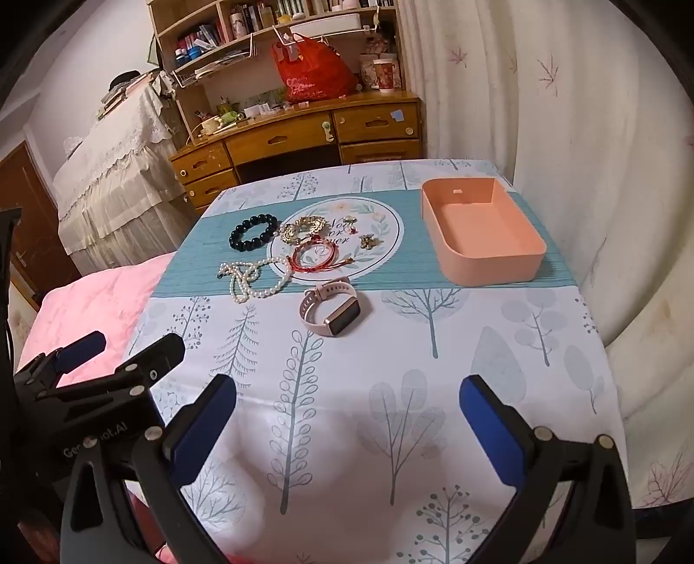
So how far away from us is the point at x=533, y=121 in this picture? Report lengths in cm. 26.1 centimetres from the camera.
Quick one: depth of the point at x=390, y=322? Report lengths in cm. 27.1 centimetres or so.
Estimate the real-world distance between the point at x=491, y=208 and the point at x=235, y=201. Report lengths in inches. The distance is about 20.5 inches.
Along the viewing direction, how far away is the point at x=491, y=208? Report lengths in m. Estimated at 0.363 metres.
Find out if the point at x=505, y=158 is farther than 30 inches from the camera no
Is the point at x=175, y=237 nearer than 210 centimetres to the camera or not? yes
